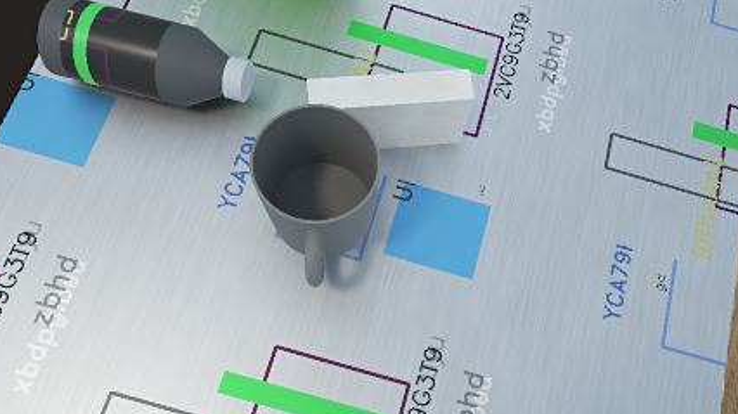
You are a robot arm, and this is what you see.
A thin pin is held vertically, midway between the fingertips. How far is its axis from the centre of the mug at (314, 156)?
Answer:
17.0 cm
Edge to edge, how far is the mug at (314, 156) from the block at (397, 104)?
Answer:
0.6 cm
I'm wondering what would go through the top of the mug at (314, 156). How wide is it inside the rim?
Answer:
7.6 cm
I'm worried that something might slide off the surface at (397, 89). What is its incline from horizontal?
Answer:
0°
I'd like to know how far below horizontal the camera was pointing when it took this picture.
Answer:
69°
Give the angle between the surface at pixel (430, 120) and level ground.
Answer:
90°
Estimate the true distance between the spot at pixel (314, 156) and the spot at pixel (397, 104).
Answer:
7.8 cm
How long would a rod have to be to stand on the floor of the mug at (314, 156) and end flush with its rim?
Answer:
7.9 cm
